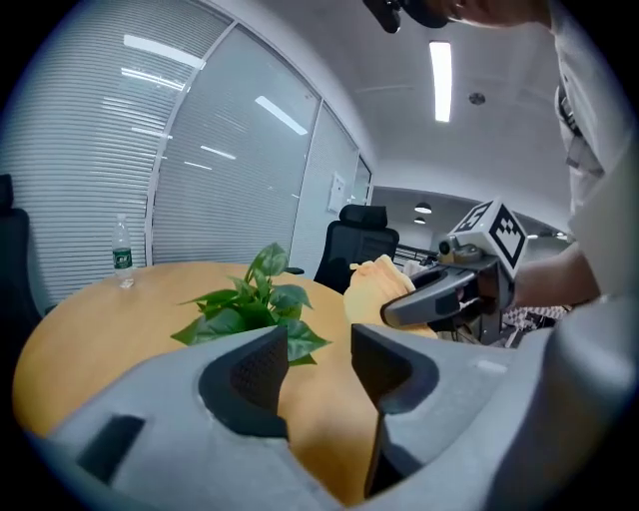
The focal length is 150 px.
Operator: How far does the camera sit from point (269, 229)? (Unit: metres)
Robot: Maybe 1.139 m.
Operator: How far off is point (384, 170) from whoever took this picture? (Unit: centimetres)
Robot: Looks like 272.1 cm.
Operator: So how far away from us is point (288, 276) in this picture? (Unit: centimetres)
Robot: 73.1 cm.
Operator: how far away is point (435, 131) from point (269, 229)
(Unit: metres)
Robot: It's about 3.426 m.
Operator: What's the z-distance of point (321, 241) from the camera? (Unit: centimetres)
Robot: 178.4 cm, roughly.
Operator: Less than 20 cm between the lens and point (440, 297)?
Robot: yep
